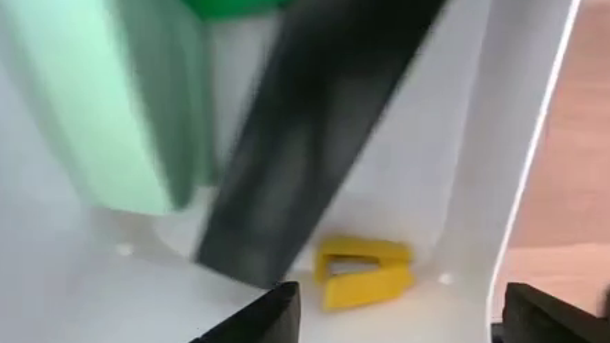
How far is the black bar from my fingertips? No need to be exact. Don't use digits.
Five centimetres.
